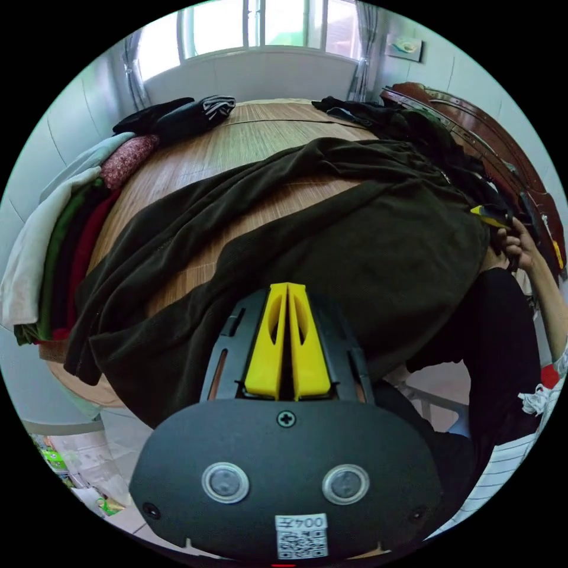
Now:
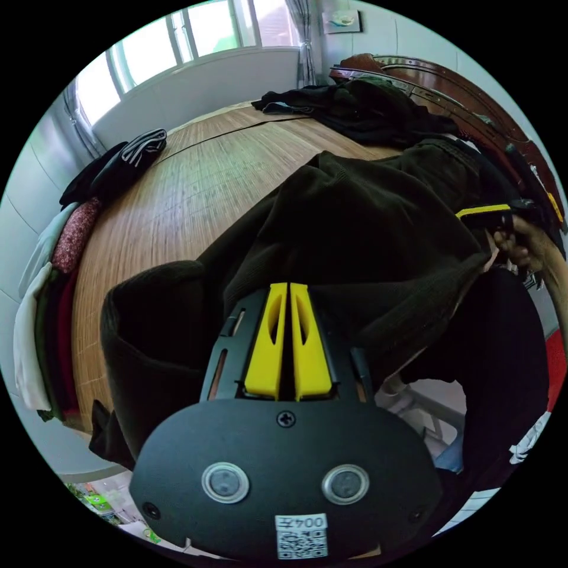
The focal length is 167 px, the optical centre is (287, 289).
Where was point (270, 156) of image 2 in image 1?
hidden
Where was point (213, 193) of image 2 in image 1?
hidden
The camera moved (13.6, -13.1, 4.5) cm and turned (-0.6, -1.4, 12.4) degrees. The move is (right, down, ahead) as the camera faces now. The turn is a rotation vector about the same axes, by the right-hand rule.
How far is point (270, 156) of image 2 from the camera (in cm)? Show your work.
In image 1: hidden, so can't triangulate
Depth ≈ 32.8 cm
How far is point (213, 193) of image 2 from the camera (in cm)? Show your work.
In image 1: hidden, so can't triangulate
Depth ≈ 28.4 cm
